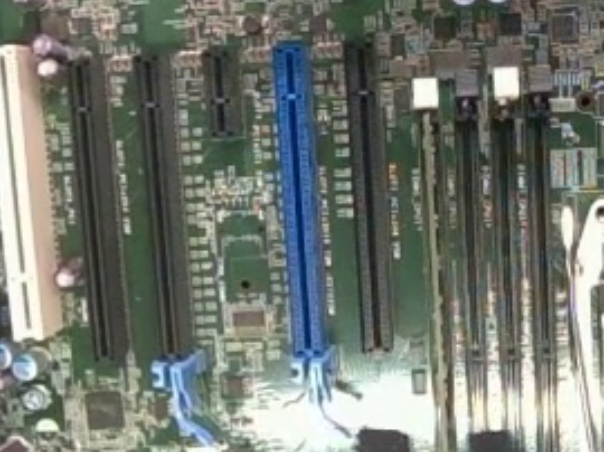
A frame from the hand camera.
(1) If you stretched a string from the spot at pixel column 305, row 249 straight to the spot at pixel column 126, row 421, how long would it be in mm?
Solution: 82 mm.
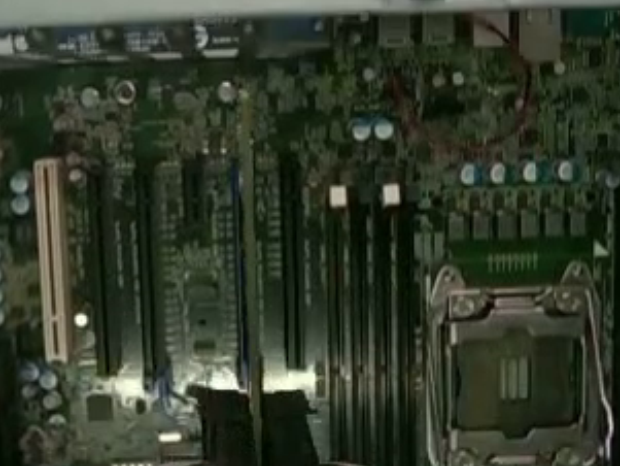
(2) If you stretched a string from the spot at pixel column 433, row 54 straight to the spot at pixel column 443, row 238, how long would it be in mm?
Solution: 79 mm.
